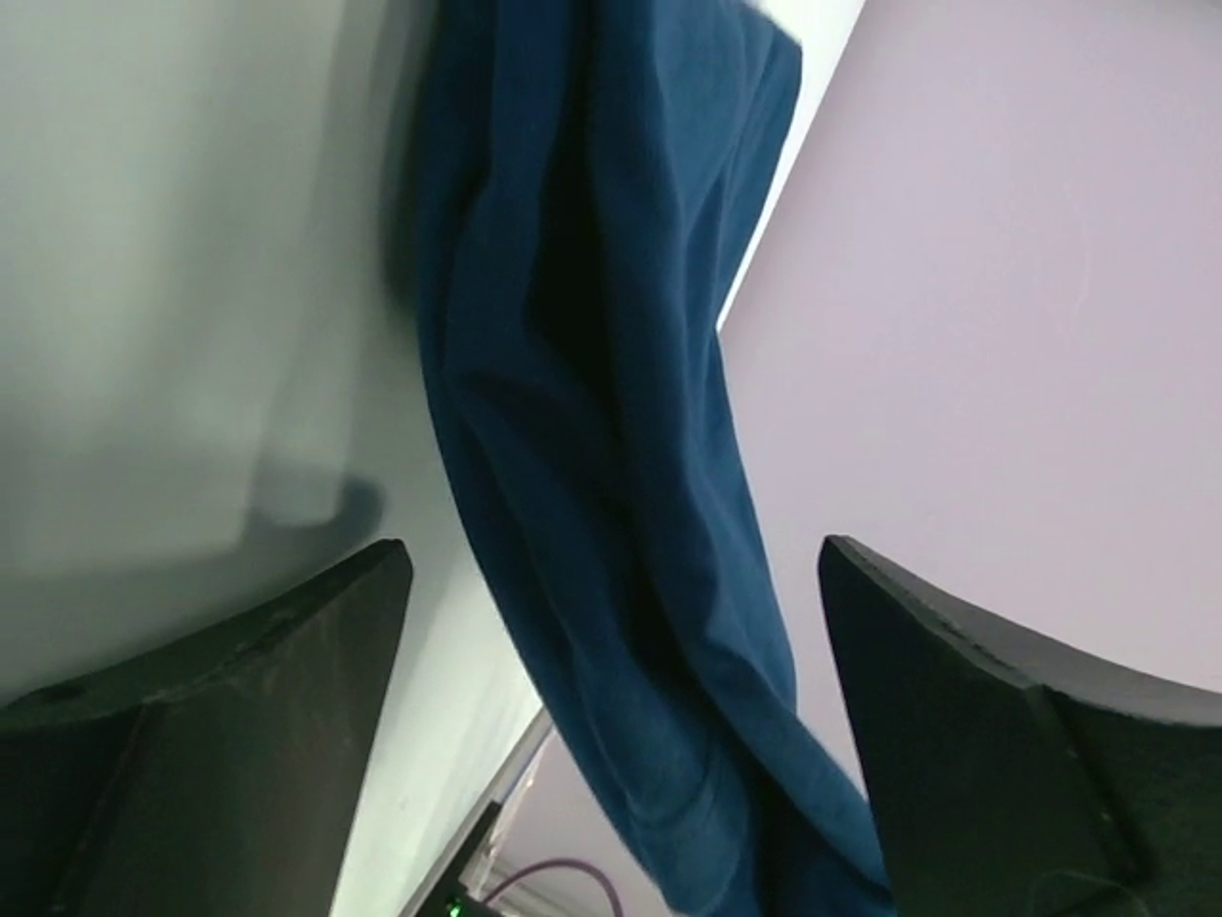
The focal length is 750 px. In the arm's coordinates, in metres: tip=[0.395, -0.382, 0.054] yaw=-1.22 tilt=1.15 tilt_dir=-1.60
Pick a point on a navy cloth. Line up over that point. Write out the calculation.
Navy cloth: at (600, 138)
Where the gripper would land: (416, 462)
Offset right in the image ≈ 0.040 m
Offset up in the image ≈ 0.064 m
Image right, in the arm's axes = (cos(yaw), sin(yaw)) = (cos(-1.22), sin(-1.22)) = (0.344, -0.939)
Image up, in the arm's axes = (-sin(yaw), cos(yaw)) = (0.939, 0.344)
Move = offset right × image right + offset up × image up = 0.040 × (0.344, -0.939) + 0.064 × (0.939, 0.344) = (0.074, -0.016) m
Target = tip + move = (0.395, -0.382) + (0.074, -0.016) = (0.469, -0.398) m
Length of the move = √(0.074² + (-0.016)²) = 0.076 m
Lined up already (within 0.02 m)? 0.076 ≥ 0.02, so no
